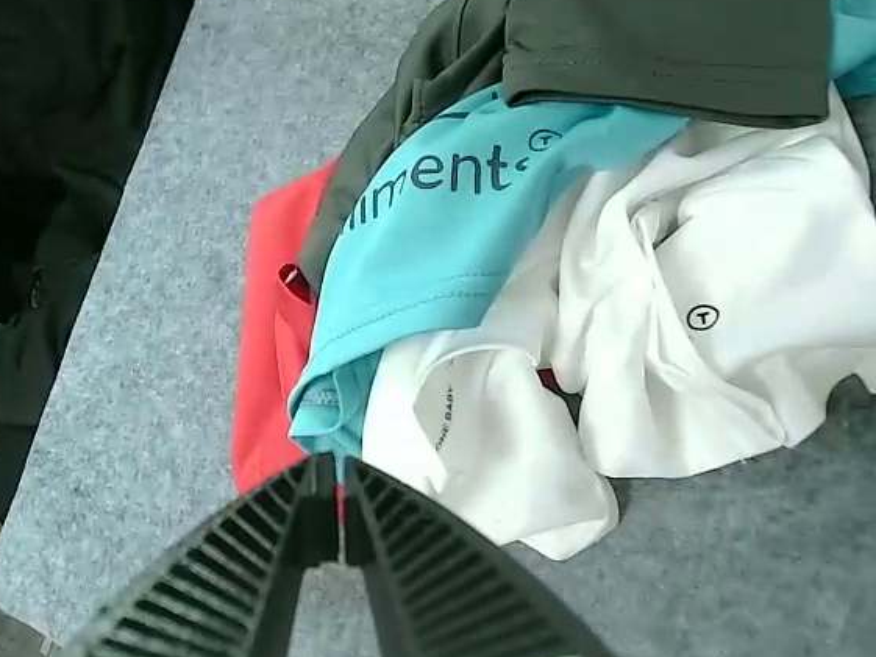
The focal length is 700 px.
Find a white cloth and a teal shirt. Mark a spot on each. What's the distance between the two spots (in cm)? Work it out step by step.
White cloth: pixel (739, 233), depth: about 24.9 cm
Teal shirt: pixel (436, 233), depth: about 23.5 cm
Difference across the image: about 10.8 cm
Depth difference = 24.9 - 23.5 = 1.4 cm
Distance = sqrt(difference across the image^2 + depth difference^2) = sqrt(10.8^2 + 1.4^2) = 10.9 cm
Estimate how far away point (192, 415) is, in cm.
39.5
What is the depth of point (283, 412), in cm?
32.0
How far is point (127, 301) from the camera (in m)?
0.44
